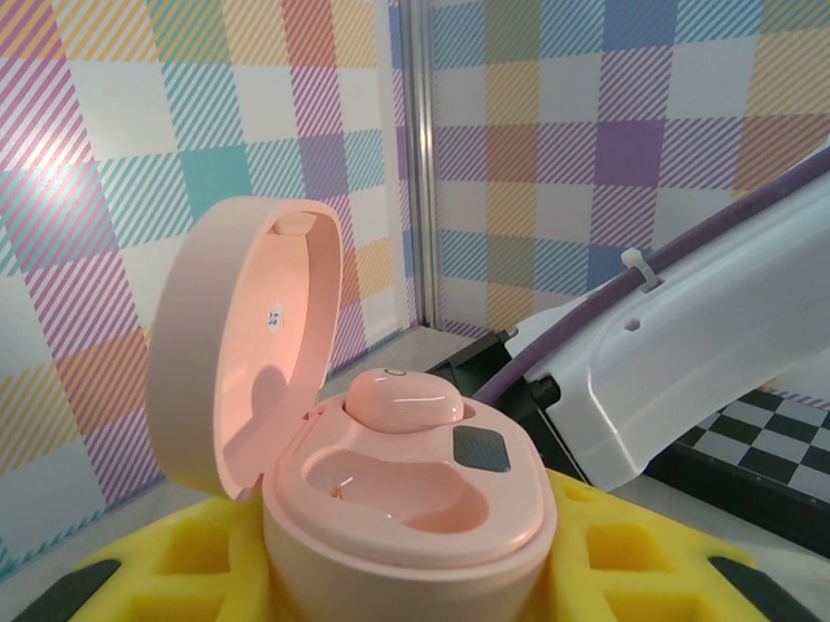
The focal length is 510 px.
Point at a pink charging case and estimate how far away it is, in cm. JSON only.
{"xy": [355, 534], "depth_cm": 5.7}
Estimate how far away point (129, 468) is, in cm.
56.1
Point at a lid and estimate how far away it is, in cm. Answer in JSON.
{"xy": [275, 323], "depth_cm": 9.3}
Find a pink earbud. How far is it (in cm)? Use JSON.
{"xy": [391, 401], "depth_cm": 8.5}
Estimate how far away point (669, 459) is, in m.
0.502
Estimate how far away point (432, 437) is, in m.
0.082
